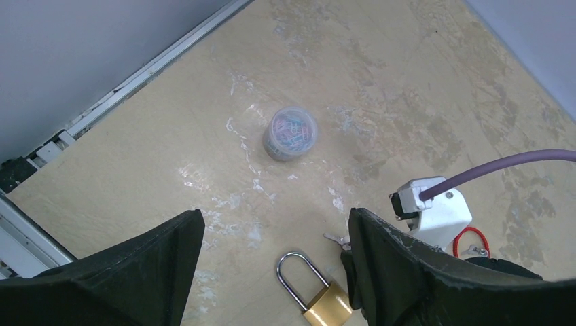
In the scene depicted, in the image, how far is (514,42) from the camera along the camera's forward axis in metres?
0.539

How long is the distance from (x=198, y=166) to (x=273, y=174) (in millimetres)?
97

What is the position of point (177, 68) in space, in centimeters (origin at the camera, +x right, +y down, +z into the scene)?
(-15.1, -12.7, 38.1)

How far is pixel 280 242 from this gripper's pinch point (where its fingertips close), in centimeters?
24.1

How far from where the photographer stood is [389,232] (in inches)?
4.08

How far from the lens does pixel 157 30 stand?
369 mm

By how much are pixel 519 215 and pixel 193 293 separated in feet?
1.702

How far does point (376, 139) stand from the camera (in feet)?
1.428

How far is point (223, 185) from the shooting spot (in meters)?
0.371

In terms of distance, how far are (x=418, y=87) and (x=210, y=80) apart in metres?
0.325

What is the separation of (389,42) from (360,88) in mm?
103

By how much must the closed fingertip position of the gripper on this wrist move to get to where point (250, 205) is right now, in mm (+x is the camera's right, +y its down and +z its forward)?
(-45, 26, 227)

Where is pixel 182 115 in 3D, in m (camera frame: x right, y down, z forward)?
(-0.141, -0.065, 0.373)

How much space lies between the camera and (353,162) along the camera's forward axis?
1.377ft

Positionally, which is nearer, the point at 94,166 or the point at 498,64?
the point at 94,166

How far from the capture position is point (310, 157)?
0.406m

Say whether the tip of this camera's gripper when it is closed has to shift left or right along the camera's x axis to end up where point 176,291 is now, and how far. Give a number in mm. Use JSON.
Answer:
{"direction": "left", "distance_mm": 37}

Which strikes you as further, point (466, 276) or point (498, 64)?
point (498, 64)

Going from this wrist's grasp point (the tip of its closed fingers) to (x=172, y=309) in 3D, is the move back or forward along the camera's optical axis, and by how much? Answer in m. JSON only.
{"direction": "back", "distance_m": 0.039}

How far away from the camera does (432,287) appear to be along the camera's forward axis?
0.218 feet

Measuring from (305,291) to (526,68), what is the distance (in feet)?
1.870

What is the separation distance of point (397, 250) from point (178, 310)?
88 millimetres

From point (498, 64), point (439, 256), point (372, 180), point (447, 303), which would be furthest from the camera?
point (498, 64)

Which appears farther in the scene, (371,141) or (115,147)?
(371,141)

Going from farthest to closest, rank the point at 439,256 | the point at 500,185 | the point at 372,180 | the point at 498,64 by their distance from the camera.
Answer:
the point at 498,64
the point at 500,185
the point at 372,180
the point at 439,256

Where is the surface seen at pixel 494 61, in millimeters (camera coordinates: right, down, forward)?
(367, -189, 524)

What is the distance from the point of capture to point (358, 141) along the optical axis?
42.8 centimetres
